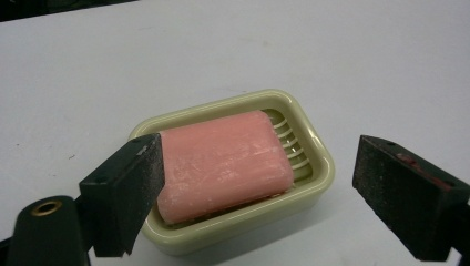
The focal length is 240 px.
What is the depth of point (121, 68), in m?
0.229
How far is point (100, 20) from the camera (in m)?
0.264
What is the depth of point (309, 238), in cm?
15.8
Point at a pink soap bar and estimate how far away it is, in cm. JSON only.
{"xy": [227, 166], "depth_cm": 13.4}
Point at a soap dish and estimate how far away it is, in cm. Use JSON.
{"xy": [179, 239], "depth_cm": 12.5}
